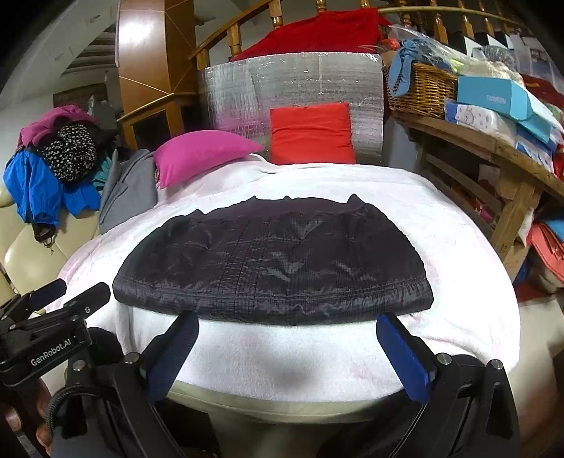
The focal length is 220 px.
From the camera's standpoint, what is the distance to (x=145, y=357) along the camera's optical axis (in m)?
0.060

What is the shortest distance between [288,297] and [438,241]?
0.339 meters

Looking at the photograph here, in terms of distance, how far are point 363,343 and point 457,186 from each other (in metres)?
1.012

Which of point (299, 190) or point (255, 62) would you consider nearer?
point (299, 190)

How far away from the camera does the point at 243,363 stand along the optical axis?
0.208m

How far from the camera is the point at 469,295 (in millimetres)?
242

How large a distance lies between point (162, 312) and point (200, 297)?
0.073m

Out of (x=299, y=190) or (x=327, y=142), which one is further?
(x=327, y=142)

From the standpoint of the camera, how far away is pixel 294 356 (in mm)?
211

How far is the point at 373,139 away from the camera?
3.319 feet

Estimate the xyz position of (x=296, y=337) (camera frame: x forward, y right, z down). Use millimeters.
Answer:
(231, 17, 126)

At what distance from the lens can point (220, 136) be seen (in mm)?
749

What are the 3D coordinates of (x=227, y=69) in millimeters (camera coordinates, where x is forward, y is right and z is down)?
(922, -295, -874)

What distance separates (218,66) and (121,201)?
85.8cm

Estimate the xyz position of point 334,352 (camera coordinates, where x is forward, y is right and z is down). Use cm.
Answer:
(20.9, 5.9, 13.6)

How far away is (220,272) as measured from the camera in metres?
0.320

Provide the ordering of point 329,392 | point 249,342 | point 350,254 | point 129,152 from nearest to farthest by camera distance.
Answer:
1. point 329,392
2. point 249,342
3. point 350,254
4. point 129,152

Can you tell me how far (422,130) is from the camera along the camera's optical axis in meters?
0.703

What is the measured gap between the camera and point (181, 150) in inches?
26.06

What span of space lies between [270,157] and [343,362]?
0.910 metres

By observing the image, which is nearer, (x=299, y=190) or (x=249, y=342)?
(x=249, y=342)

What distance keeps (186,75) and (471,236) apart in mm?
1449

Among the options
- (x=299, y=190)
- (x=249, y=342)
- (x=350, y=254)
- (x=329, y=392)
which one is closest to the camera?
(x=329, y=392)
